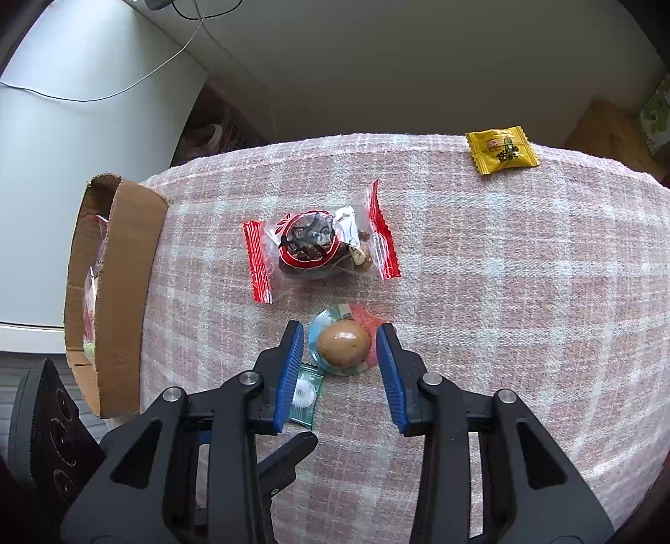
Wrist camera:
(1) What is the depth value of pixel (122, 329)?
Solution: Roughly 179 millimeters
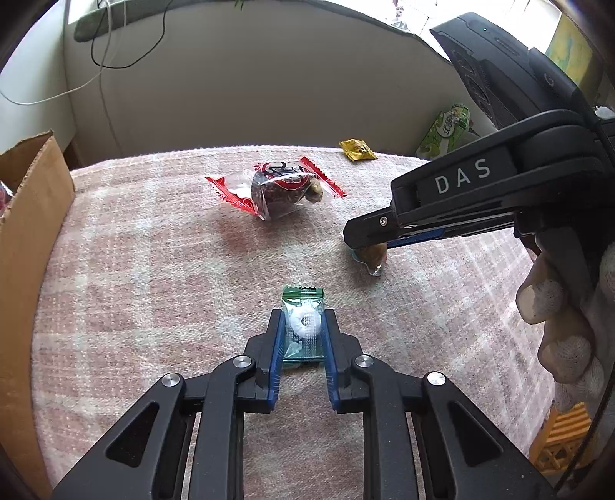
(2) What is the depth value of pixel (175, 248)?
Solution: Roughly 132 millimeters
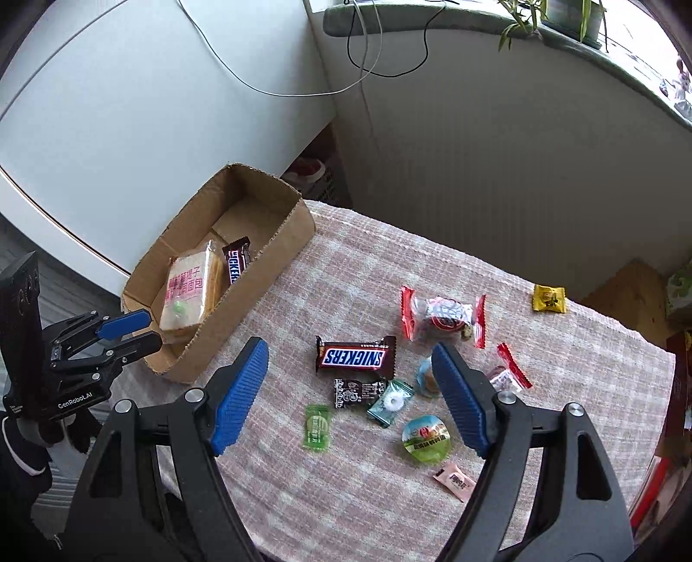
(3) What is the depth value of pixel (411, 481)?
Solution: Roughly 187 millimeters
